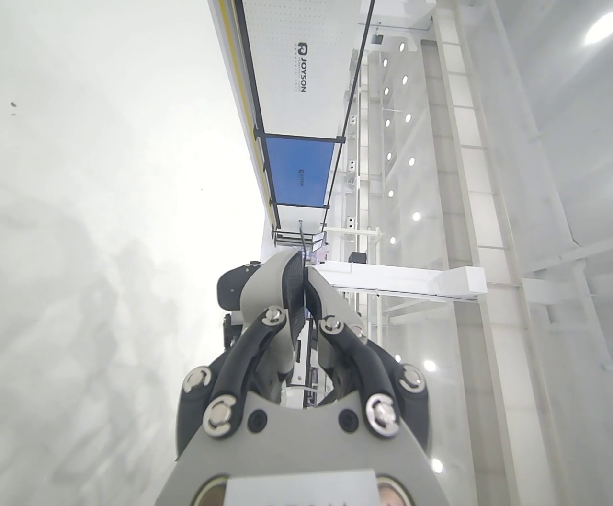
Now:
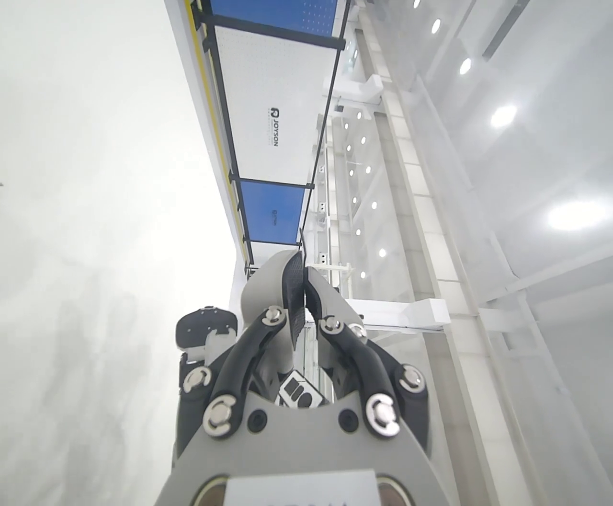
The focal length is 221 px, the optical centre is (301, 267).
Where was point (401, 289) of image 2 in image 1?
[434, 256]
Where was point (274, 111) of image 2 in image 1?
[301, 47]
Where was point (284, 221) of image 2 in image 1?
[311, 182]
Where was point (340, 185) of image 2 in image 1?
[373, 139]
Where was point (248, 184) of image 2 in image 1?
[274, 140]
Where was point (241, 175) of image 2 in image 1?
[266, 130]
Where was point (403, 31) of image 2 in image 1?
out of view
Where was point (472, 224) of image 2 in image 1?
[527, 182]
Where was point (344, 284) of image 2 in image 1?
[372, 250]
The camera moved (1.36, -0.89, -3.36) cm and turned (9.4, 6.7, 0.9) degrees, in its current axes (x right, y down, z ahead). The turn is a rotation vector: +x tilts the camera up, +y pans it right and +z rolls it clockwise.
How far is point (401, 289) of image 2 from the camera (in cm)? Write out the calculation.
In image 1: (434, 256)
Lens distortion: small
Corrected for the turn = (434, 256) rotated by (-9.4, -6.7, -0.9) degrees = (402, 290)
Parallax in x = 402 - 401 = 1 px, too small to triangulate
Estimated depth ≈ 356.1 cm
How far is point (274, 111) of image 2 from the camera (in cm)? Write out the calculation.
In image 1: (301, 47)
Lens distortion: small
Corrected for the turn = (301, 47) rotated by (-9.4, -6.7, -0.9) degrees = (274, 109)
Parallax in y = 109 - 111 = -2 px, too small to triangulate
Estimated depth ≈ 181.7 cm
